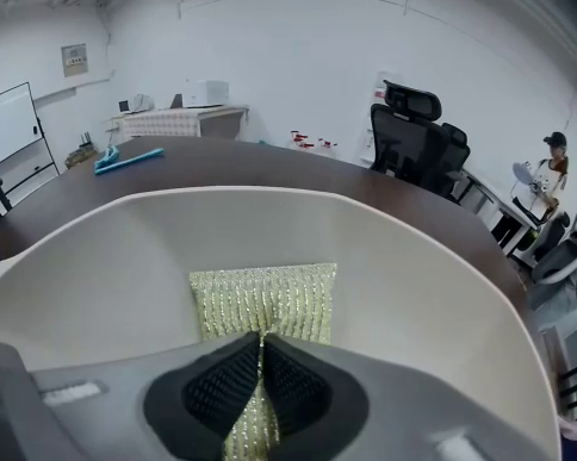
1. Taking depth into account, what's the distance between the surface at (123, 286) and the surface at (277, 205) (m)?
Approx. 0.113 metres
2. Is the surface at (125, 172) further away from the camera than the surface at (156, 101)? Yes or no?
No
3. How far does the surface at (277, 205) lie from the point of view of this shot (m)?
Approx. 0.111 metres
